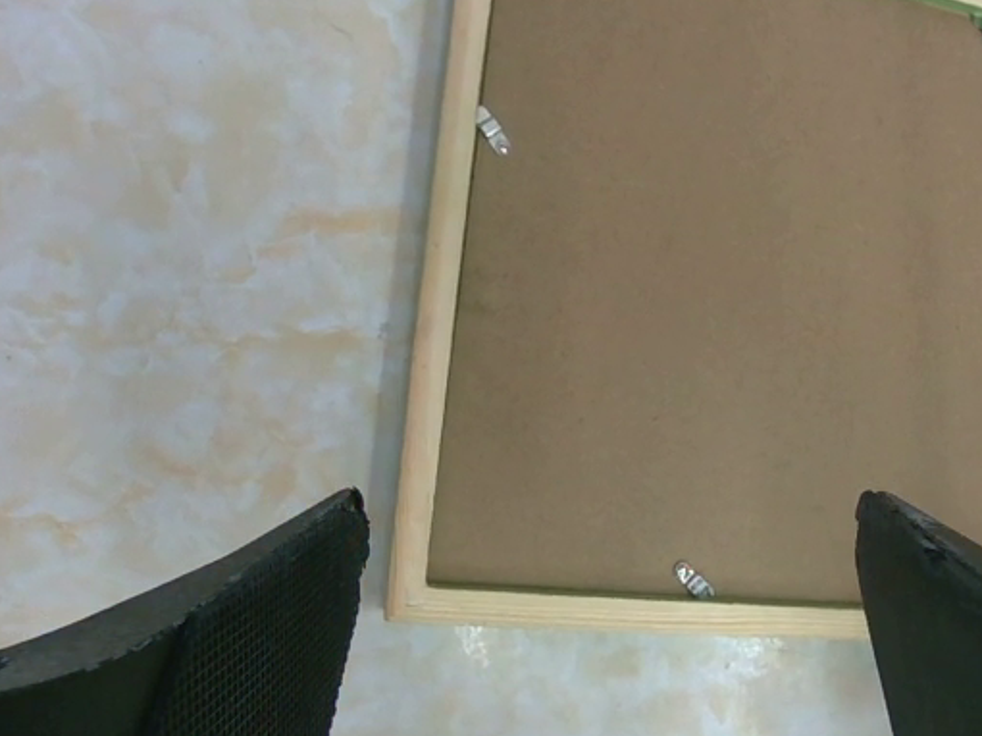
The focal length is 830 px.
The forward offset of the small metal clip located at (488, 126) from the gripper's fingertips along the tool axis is 0.250 m.
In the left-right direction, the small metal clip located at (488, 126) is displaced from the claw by 0.056 m to the left.
